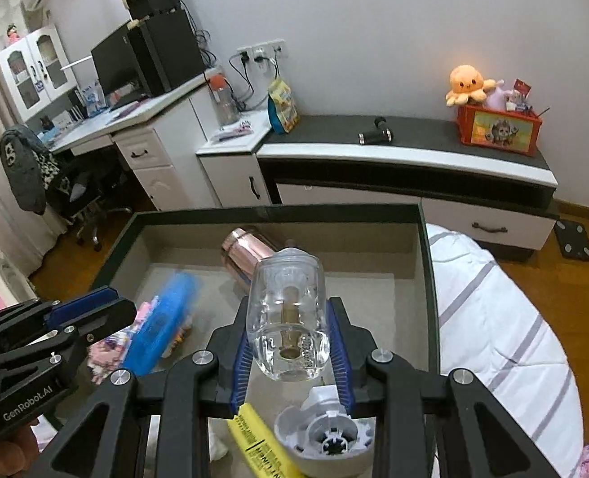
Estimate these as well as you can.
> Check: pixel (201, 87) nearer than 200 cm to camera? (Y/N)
Y
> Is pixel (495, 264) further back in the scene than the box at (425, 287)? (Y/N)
Y
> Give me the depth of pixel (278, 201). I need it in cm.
Around 124.0 cm.
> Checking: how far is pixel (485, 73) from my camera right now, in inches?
Maybe 30.2 in.
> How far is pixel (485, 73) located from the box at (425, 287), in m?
Estimated: 1.149 m.
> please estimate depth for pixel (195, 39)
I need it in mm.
Roughly 1001 mm.
